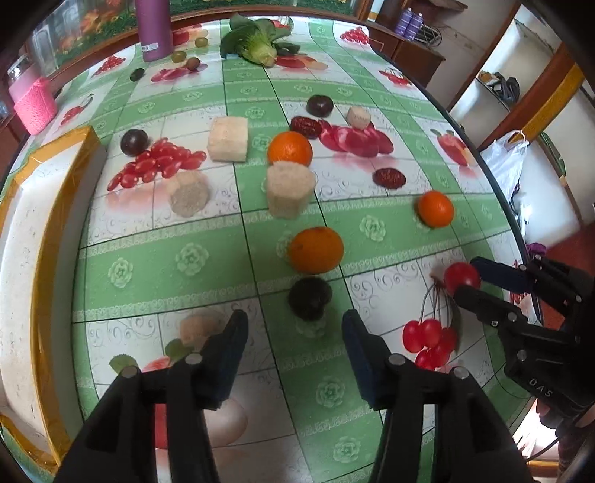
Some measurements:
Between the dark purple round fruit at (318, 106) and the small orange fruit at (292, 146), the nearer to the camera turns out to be the small orange fruit.
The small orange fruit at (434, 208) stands 1 in high.
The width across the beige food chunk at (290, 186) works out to 1 in.
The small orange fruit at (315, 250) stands 1 in high.
